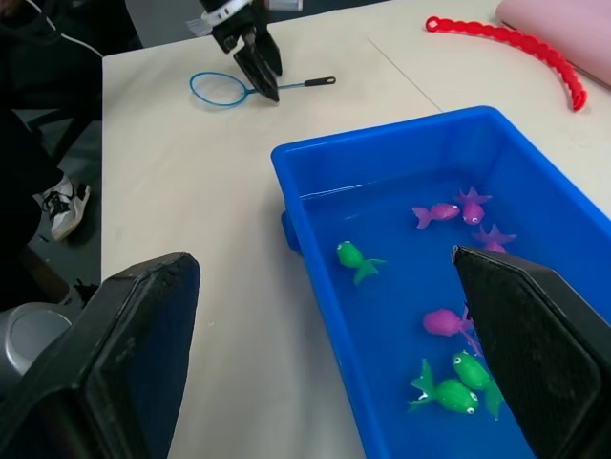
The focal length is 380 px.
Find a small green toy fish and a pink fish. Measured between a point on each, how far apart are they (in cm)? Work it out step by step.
Small green toy fish: at (348, 255), depth ≈ 28.3 cm
Pink fish: at (442, 212), depth ≈ 31.0 cm
Gap across the image ≈ 8.8 cm
Depth gap = 31.0 − 28.3 = 2.7 cm
Straight-line distance = √(gap across the image² + depth gap²) = √(8.8² + 2.7²) = 9.2 cm
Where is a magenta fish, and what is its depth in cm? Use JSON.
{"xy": [442, 322], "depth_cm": 24.5}
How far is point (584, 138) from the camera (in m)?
0.405
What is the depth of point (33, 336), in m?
0.337
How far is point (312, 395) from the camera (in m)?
0.250
